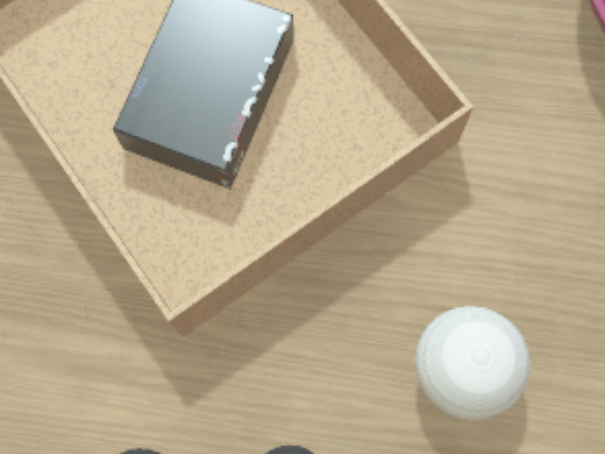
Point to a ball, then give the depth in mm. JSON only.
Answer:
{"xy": [471, 364], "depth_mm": 347}

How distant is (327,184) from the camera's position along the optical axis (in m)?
0.401

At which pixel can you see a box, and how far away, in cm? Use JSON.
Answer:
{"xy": [205, 83], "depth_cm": 38.6}

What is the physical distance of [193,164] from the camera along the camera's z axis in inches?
15.15

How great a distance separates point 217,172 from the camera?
383 millimetres

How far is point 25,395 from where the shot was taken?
38.5cm

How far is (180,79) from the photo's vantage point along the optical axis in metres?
0.386

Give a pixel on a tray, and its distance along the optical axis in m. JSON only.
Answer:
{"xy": [106, 15], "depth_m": 0.421}

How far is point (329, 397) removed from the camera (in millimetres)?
384

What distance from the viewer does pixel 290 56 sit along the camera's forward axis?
41.5 centimetres
